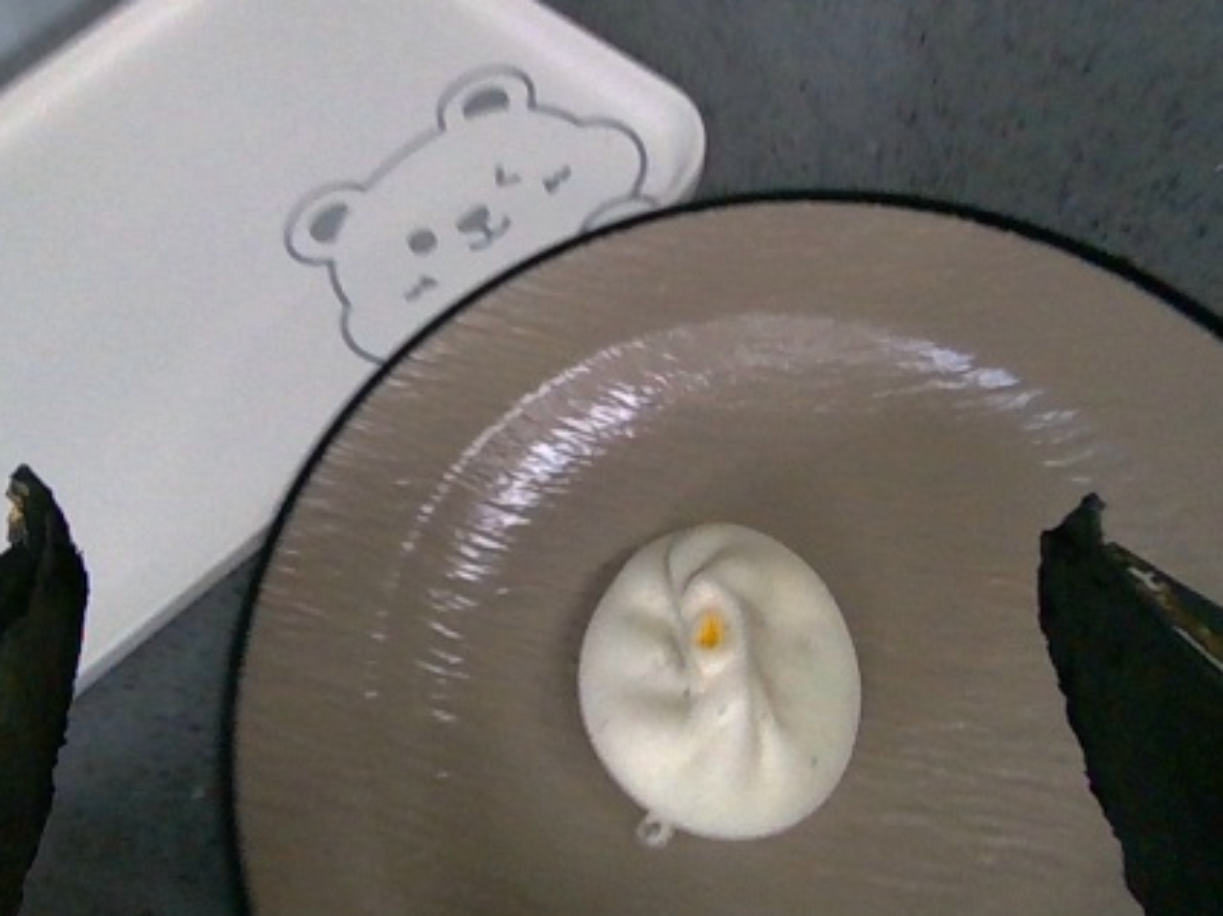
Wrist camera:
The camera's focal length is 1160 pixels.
Say how far the round bun located at (717,682) is from the plate located at (966,360). Report lengths in metres. 0.094 m
Judging by the image, how wide do you think the round bun located at (717,682) is? Report lengths in metres. 0.053 m
Which lies at the greater depth: the round bun located at (717,682) or the plate located at (966,360)? the plate
